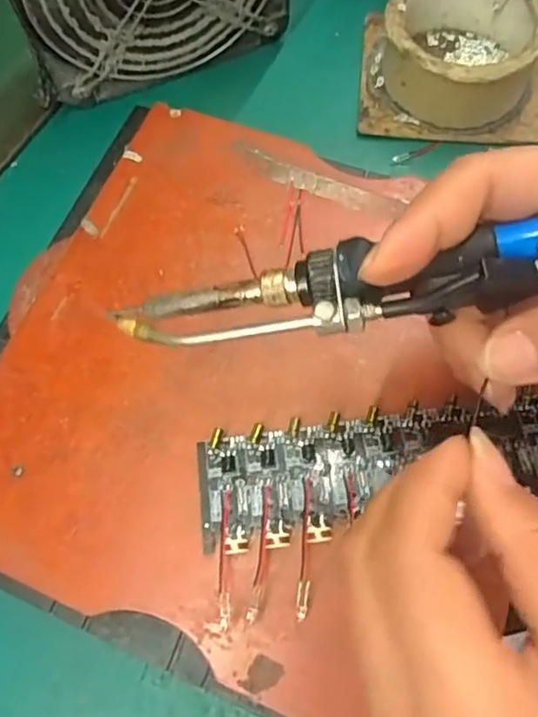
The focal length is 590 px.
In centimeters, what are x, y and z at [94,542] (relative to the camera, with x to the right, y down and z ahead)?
(-6.8, 7.0, 24.1)

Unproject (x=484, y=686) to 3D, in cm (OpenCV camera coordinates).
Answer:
(4.6, 6.9, 13.6)

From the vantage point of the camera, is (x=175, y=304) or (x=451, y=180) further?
(x=175, y=304)

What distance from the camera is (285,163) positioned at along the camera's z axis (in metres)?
0.292

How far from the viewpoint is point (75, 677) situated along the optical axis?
262 millimetres

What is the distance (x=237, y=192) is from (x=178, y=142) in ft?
0.149

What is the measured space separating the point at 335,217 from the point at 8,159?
20.3 centimetres

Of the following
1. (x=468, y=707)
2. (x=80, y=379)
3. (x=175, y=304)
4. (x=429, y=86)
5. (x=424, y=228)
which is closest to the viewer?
(x=468, y=707)

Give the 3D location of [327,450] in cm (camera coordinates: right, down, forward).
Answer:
(2.4, 3.6, 24.3)

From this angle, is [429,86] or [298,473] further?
[429,86]

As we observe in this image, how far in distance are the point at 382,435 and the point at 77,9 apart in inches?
10.10

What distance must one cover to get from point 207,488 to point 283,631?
5.8 centimetres

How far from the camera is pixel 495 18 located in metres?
0.337

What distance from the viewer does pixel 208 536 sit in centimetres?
23.8

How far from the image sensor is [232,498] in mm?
240

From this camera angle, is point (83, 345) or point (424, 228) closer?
point (424, 228)

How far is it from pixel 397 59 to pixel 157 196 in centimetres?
15.2

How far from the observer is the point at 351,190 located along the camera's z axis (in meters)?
0.285

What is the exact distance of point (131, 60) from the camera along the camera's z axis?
33.0cm

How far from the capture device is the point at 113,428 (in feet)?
0.840

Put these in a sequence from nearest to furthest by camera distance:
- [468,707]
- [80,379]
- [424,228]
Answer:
1. [468,707]
2. [424,228]
3. [80,379]

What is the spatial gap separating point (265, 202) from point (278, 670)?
0.196m

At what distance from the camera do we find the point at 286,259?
0.275 metres
